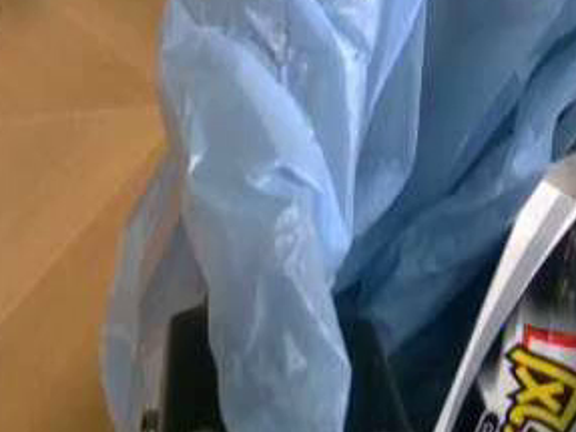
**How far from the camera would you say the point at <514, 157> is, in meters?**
0.199 meters

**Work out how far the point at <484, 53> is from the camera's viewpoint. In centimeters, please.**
18.2 centimeters

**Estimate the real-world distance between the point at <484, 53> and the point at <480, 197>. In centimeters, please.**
3.5 centimeters

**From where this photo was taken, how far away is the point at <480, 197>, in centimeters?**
20.3 centimeters

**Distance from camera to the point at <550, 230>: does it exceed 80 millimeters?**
Yes

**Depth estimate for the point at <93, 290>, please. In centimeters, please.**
51.9 centimeters

